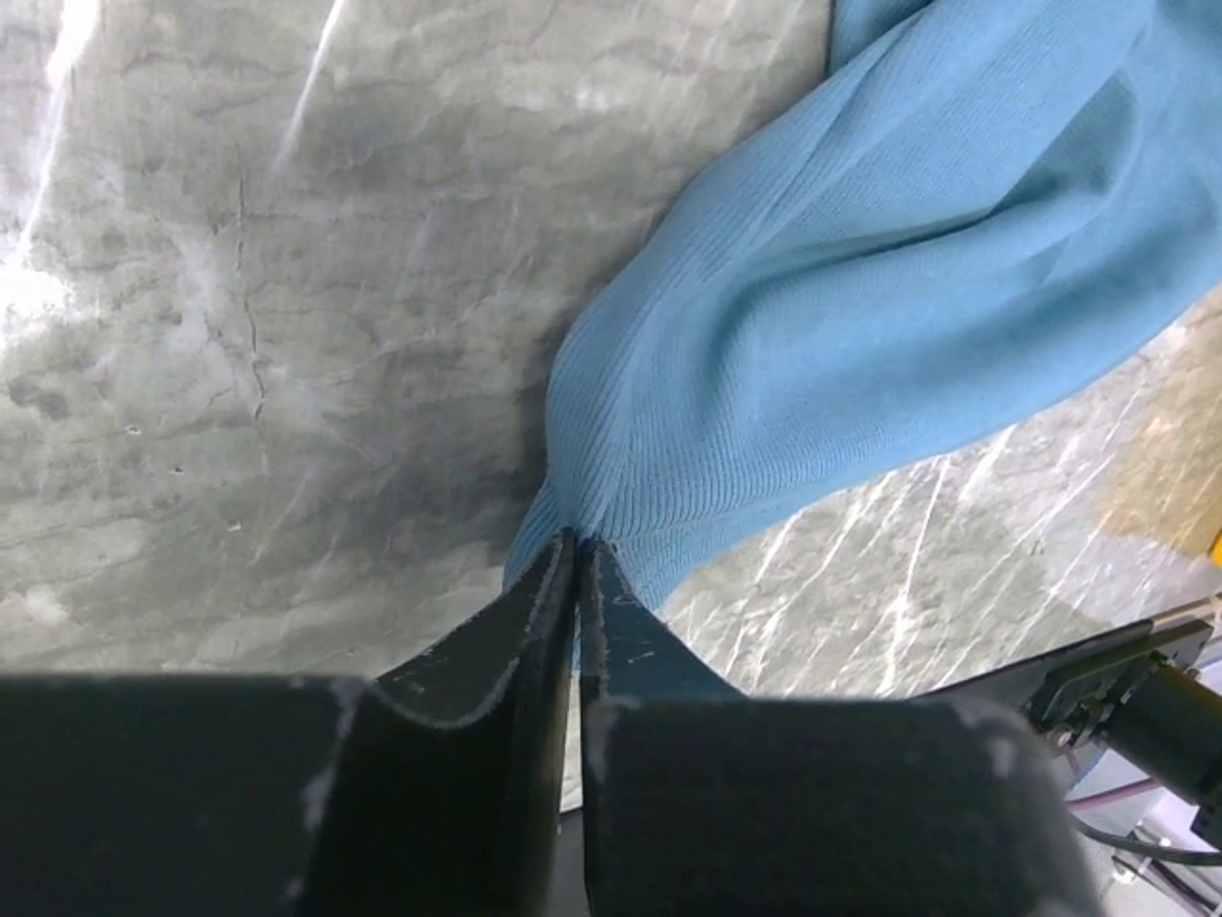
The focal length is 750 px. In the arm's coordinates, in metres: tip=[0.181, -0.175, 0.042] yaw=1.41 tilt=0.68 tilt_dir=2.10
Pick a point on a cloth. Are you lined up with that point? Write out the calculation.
Cloth: pixel (978, 218)
Where the gripper would land, going straight down: (537, 511)
Offset right in the picture: about 0.130 m
Offset up in the picture: about 0.053 m
Picture right, in the arm's axes = (cos(yaw), sin(yaw)) = (cos(1.41), sin(1.41)) = (0.160, 0.987)
Picture up, in the arm's axes = (-sin(yaw), cos(yaw)) = (-0.987, 0.160)
Move = offset right * picture right + offset up * picture up = 0.130 * (0.160, 0.987) + 0.053 * (-0.987, 0.160) = (-0.032, 0.137) m
Target = tip + move = (0.181, -0.175) + (-0.032, 0.137) = (0.149, -0.038) m
Distance to move = sqrt((-0.032)^2 + 0.137^2) = 0.141 m
Lined up (within 0.02 m)? 0.141 >= 0.02, so no
